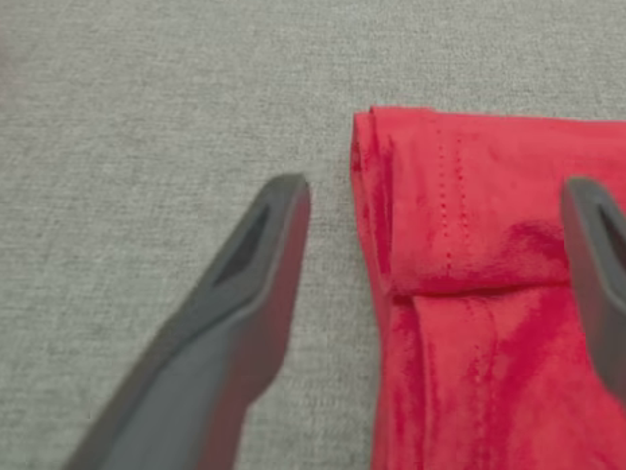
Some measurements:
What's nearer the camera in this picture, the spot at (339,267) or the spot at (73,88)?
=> the spot at (339,267)
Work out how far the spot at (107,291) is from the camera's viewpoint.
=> around 7.0 in
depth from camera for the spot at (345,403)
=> around 6.0 in
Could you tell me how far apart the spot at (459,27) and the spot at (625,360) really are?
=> around 7.8 in
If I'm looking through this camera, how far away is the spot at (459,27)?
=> around 9.7 in
